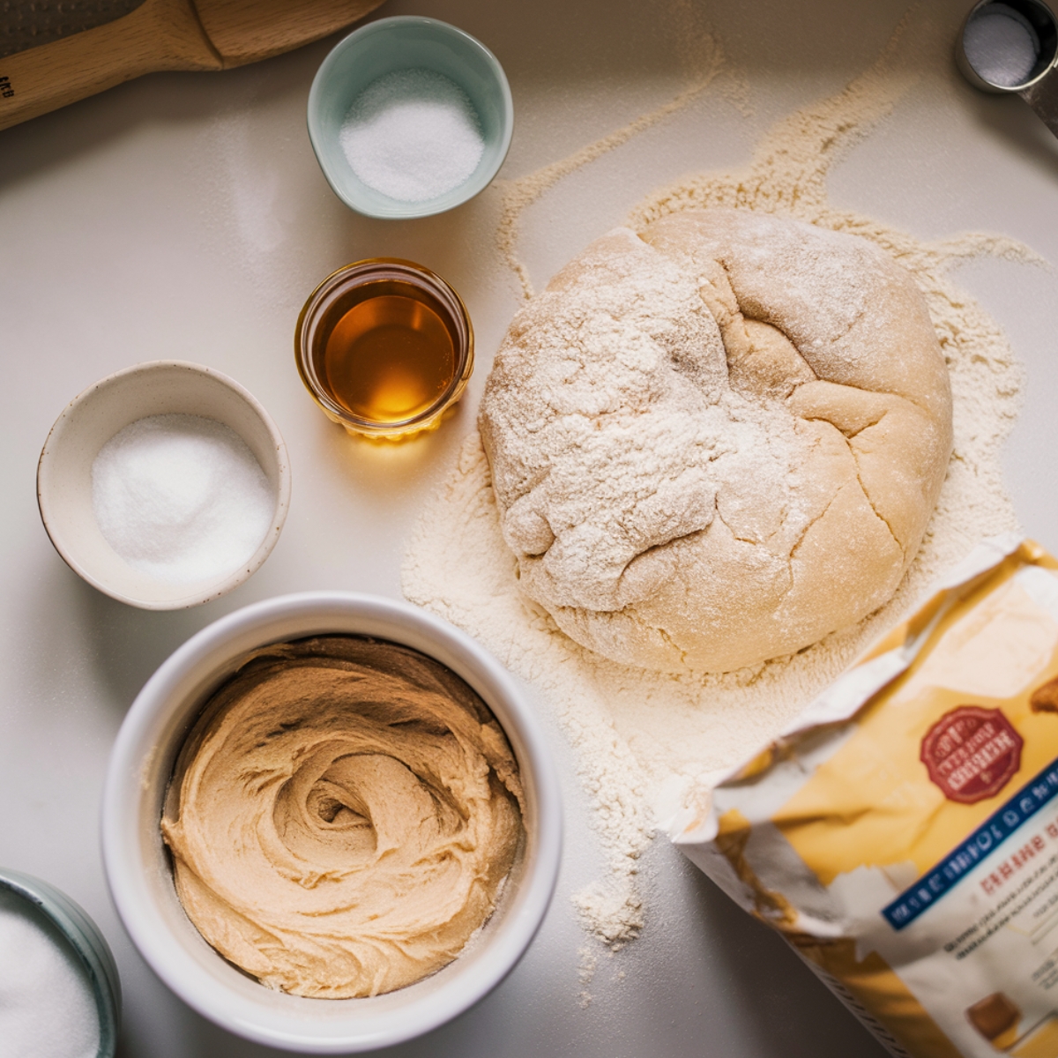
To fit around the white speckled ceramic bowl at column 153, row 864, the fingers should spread 15 centimetres.
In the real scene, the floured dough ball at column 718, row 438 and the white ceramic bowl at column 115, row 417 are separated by 23 centimetres, point to point.
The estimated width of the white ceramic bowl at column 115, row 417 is 9 centimetres.
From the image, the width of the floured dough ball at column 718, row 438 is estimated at 19 centimetres.
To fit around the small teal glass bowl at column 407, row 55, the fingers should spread 8 centimetres.
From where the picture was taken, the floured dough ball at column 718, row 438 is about 50 centimetres away.
